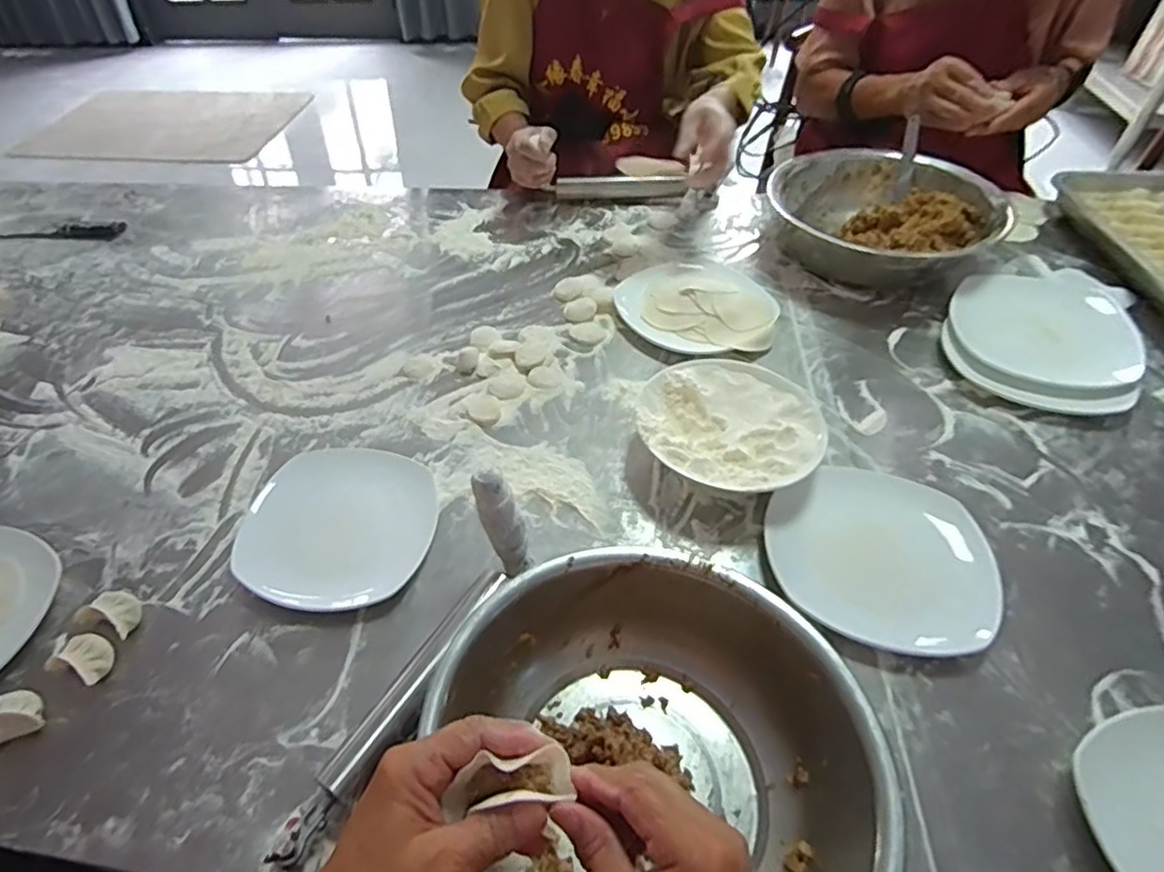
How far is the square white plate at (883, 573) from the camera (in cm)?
57.4
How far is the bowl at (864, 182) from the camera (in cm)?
89.6
